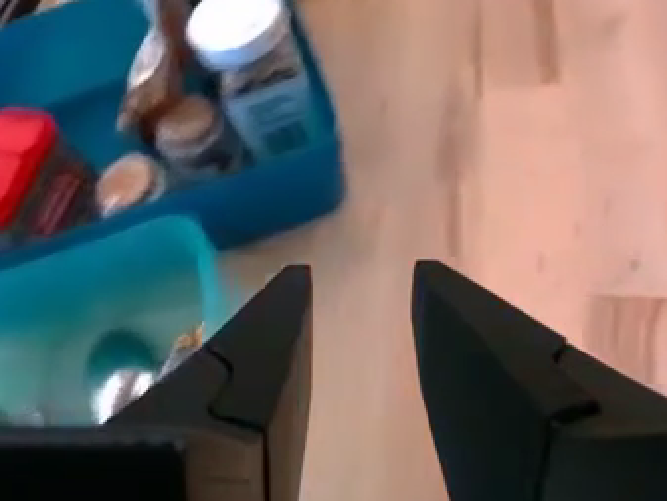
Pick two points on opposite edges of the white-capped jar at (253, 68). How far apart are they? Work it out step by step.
True size ≈ 4.1 cm
Edges: (218, 81), (298, 52)
Apparent size = sqrt((298 - 218)^2 + (81 - 52)^2) = 85 px
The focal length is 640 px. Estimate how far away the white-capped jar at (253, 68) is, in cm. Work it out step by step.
Depth = focal length * true size / apparent size = 640 * 4.1 / 85 = 30.9 cm
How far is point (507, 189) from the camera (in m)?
0.333
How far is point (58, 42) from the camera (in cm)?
43.1
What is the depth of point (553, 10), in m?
0.392
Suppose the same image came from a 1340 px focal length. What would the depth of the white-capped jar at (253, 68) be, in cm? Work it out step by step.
Depth = focal length * true size / apparent size = 1340 * 4.1 / 85 = 64.6 cm
